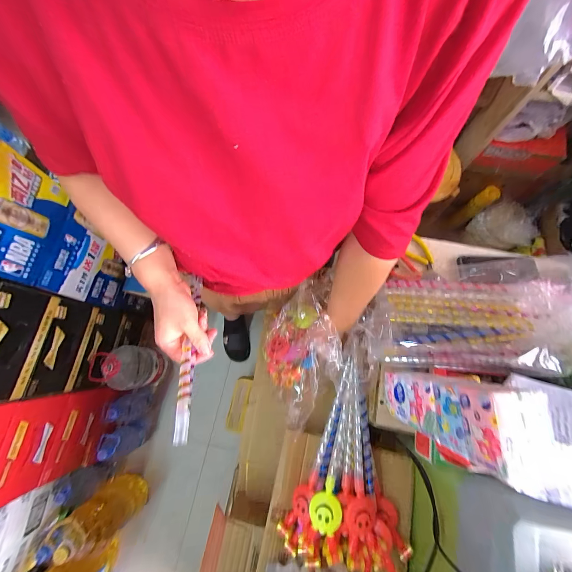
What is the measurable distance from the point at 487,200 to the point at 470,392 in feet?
3.931

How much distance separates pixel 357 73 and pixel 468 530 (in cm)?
56.2

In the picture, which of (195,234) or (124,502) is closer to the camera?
(195,234)

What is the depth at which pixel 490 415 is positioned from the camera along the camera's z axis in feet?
0.844

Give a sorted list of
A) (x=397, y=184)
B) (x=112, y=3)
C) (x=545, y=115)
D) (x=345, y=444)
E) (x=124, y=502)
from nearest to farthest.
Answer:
1. (x=112, y=3)
2. (x=397, y=184)
3. (x=345, y=444)
4. (x=545, y=115)
5. (x=124, y=502)

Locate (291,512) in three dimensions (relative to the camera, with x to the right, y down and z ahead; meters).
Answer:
(0.010, 0.420, 0.517)

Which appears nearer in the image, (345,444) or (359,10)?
(359,10)

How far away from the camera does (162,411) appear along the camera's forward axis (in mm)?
1263

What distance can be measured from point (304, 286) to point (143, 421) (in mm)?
1039

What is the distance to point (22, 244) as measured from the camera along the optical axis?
66.9 centimetres

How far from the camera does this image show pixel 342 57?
0.542ft

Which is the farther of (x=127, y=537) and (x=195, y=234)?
(x=127, y=537)

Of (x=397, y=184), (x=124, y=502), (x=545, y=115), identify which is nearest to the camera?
(x=397, y=184)

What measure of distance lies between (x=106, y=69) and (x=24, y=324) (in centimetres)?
77.6

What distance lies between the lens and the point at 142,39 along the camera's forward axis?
158 mm

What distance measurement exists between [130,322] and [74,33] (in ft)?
3.799

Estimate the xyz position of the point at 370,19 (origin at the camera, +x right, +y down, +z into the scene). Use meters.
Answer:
(0.047, -0.147, 0.154)

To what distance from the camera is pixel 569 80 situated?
0.743 m

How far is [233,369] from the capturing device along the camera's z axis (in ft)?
4.022

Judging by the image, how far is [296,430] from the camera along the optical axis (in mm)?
532

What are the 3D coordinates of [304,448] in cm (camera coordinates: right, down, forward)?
(3.7, 32.2, 55.2)

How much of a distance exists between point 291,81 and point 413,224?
0.213 m

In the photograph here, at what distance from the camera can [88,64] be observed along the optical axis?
0.569ft
